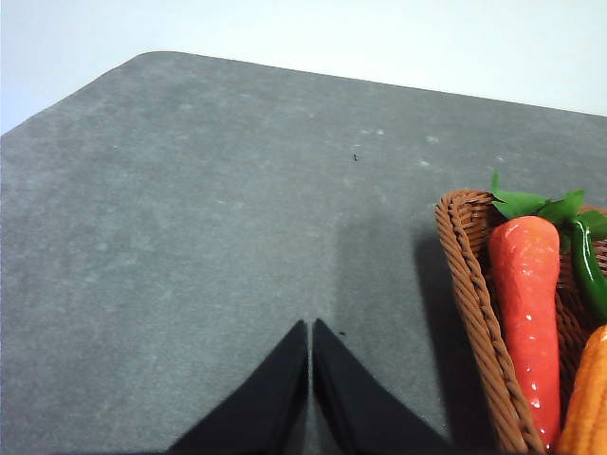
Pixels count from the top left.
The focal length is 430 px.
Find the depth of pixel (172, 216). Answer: Its depth is about 0.353 m.
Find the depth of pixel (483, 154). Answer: Its depth is about 0.530 m.
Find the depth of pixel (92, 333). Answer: Its depth is about 0.252 m.
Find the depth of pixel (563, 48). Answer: Its depth is about 0.664 m.
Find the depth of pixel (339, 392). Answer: Its depth is about 0.085 m.
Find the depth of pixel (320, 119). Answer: Its depth is about 0.557 m.
